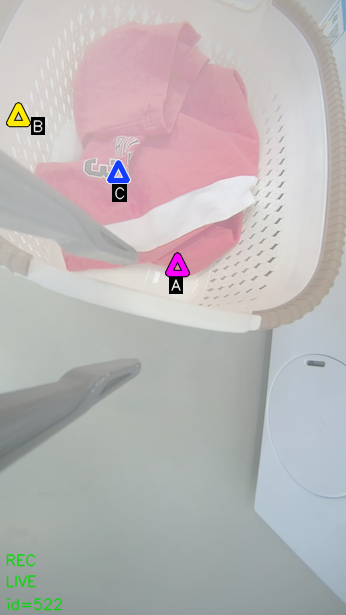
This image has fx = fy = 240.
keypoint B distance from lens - 7 inches
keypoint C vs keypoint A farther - Keypoint A
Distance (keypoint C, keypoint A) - 4 inches
